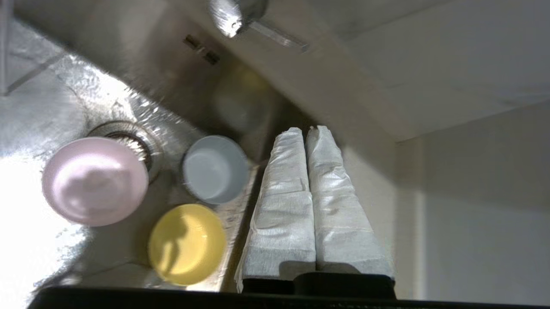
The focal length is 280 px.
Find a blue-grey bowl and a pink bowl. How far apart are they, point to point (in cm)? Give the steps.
Blue-grey bowl: at (215, 169), depth ≈ 54.0 cm
Pink bowl: at (95, 180), depth ≈ 40.8 cm
Difference across the image ≈ 14.9 cm
Depth difference = 54.0 − 40.8 = 13.2 cm
Total distance = √(difference across the image² + depth difference²) = √(14.9² + 13.2²) = 19.9 cm
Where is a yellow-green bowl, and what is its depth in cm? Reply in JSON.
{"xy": [187, 244], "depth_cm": 46.7}
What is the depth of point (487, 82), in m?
0.446
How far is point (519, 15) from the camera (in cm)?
35.4
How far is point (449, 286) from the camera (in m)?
0.439
